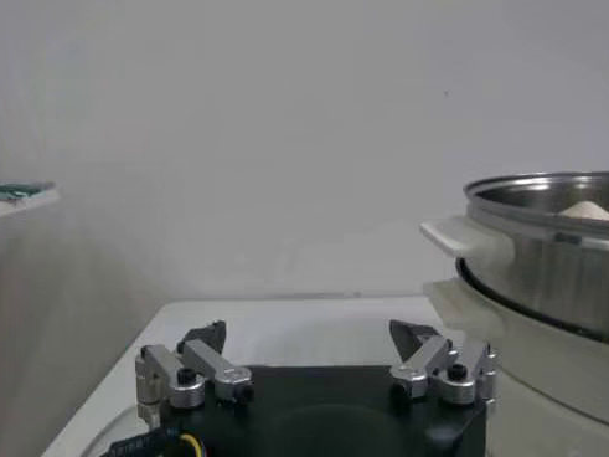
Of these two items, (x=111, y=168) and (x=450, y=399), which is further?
(x=111, y=168)

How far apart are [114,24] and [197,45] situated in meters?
0.131

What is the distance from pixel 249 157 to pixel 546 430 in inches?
20.18

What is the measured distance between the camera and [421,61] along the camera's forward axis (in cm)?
61.4

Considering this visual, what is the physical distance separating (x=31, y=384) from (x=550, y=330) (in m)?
0.867

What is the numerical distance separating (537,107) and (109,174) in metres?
0.680

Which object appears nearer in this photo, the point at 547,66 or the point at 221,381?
the point at 221,381

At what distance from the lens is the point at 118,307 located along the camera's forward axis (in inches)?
28.00

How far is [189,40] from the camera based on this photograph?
61.0cm

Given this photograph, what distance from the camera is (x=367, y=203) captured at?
66.3 cm

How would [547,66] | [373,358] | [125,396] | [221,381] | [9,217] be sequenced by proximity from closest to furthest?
[221,381] → [125,396] → [373,358] → [547,66] → [9,217]

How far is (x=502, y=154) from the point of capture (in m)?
0.644

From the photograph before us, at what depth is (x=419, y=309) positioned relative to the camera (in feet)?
2.094

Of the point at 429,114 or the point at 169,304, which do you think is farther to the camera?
the point at 169,304

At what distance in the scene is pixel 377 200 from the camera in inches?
26.09

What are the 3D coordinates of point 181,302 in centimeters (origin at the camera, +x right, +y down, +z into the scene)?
(-21.1, 12.6, 68.8)

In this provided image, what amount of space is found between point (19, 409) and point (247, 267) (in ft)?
1.789

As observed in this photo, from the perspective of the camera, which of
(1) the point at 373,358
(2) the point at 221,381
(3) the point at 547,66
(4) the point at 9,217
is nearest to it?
(2) the point at 221,381

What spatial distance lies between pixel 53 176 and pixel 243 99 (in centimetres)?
34.4

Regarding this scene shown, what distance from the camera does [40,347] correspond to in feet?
2.398

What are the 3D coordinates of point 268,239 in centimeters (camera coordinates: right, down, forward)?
(-6.1, 1.8, 67.9)

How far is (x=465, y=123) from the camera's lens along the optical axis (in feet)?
2.079

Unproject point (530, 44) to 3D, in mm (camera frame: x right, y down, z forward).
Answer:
(329, -269, 607)
